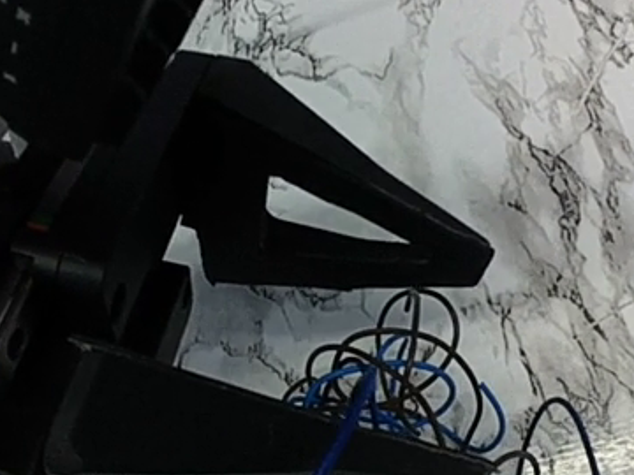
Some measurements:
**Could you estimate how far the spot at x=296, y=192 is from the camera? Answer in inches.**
9.7 inches

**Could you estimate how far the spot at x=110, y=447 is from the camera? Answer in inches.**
3.2 inches

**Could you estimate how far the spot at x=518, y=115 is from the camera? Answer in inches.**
9.1 inches

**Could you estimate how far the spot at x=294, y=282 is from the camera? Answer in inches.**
6.6 inches

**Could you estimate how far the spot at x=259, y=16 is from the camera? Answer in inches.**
11.5 inches

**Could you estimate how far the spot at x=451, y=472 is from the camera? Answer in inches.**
4.2 inches

